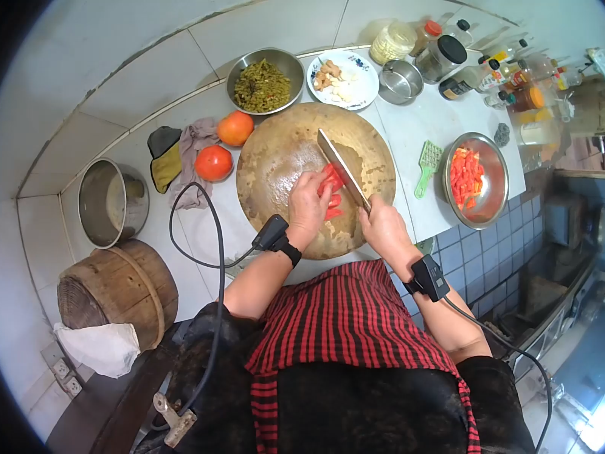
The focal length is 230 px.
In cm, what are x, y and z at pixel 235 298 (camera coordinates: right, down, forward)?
(-10.5, 10.9, 33.9)

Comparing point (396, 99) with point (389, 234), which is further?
point (396, 99)

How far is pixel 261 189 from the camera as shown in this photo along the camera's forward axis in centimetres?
52.1

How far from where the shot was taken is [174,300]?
1.934 feet

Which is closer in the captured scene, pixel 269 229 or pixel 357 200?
pixel 269 229

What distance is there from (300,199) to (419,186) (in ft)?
1.175

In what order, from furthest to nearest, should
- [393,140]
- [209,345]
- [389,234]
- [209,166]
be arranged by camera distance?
[393,140], [209,166], [389,234], [209,345]

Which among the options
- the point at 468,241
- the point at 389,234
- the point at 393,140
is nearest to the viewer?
the point at 389,234

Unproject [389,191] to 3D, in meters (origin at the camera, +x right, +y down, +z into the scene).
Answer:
(0.207, -0.085, 0.525)

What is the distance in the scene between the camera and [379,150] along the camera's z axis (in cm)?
50.8

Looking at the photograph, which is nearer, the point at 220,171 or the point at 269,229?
the point at 269,229

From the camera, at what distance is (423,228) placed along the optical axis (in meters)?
0.596

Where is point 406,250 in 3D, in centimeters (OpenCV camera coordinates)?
(16.9, 3.9, 35.0)

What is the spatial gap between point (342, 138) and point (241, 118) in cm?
23.6

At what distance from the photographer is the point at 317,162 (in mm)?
514

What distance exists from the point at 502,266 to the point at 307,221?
6.921 ft

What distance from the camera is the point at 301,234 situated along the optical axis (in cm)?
45.0

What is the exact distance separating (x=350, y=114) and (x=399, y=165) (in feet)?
0.644

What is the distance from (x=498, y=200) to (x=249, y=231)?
2.550ft

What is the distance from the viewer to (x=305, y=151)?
0.511 m

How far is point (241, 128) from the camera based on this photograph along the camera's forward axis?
47.1cm

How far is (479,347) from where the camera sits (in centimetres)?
24.7

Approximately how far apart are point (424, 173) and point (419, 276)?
38.5 cm
